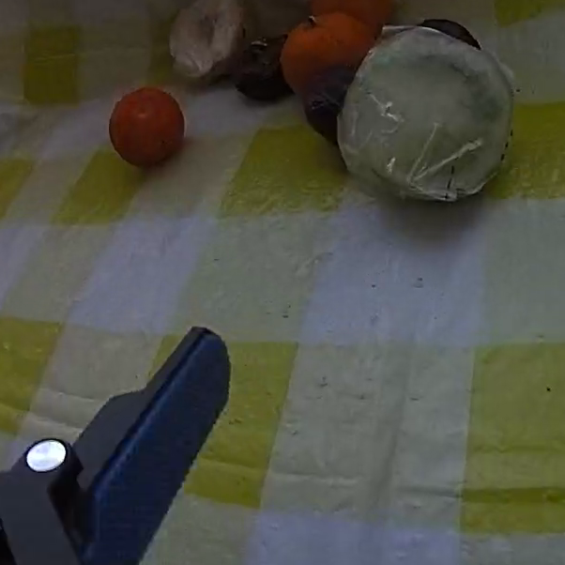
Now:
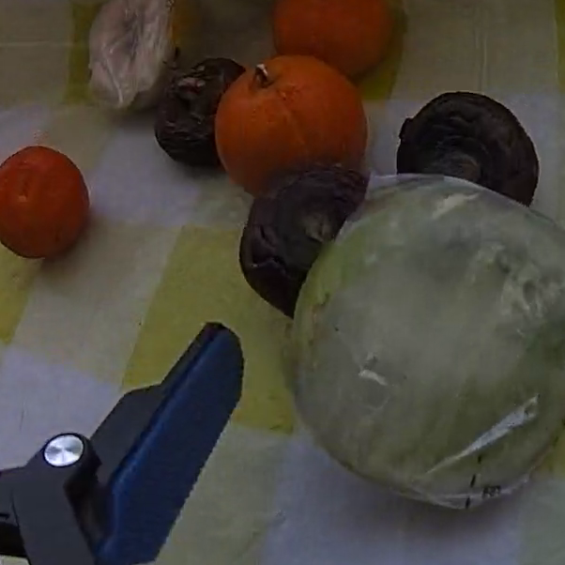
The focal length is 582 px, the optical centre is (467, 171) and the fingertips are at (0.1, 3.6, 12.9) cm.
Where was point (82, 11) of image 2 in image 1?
[160, 22]
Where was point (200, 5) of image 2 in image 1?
[254, 9]
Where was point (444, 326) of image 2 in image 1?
[425, 95]
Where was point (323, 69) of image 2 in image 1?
[349, 19]
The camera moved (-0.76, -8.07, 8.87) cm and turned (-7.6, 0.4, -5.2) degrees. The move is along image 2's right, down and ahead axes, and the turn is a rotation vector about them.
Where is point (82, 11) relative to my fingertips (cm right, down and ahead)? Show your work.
Same point in image 1: (160, 22)
Lens distortion: large, but it mostly cancels out here
With the camera's turn undone = (160, 22) rotated by (7.6, -0.4, 5.2) degrees = (159, -94)
Shift in y = -94 - 11 = -105 px
Pixels from centre = -94 - 171 = -265 px
Depth = (focal length × move down - pixels from centre × move ahead) / shift = (582 × (-8.07) - (-265) × 8.87) / (-105) = (-4696.74 - (-2350.55)) / (-105) = -2346.19 / (-105) = 22.3 cm
Right of the camera ≈ -18.2 cm
Down from the camera ≈ -7.6 cm
Offset = (right, down, depth) - fingertips = (-18.2, -7.6, 22.3) - (0.1, 3.6, 12.9) = (-18.3, -11.2, 9.4) cm
Between the fingers? no
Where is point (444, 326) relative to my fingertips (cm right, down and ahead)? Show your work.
Same point in image 1: (425, 95)
Lens distortion: small
With the camera's turn undone = (425, 95) rotated by (7.6, -0.4, 5.2) degrees = (431, 11)
Shift in y = 11 - 326 = -315 px
Pixels from centre = 11 - 171 = -160 px
Depth = (focal length × move down - pixels from centre × move ahead) / shift = (582 × (-8.07) - (-160) × 8.87) / (-315) = (-4696.74 - (-1419.2)) / (-315) = -3277.54 / (-315) = 10.4 cm
Right of the camera = (x - centre x) × depth / focal length = (444 - 467) × 10.4 / 582 = -0.4 cm
Down from the camera = (y - centre y) × depth / focal length = (326 - 171) × 10.4 / 582 = 2.8 cm
Offset = (right, down, depth) - fingertips = (-0.4, 2.8, 10.4) - (0.1, 3.6, 12.9) = (-0.5, -0.8, -2.5) cm
Between the fingers? maybe
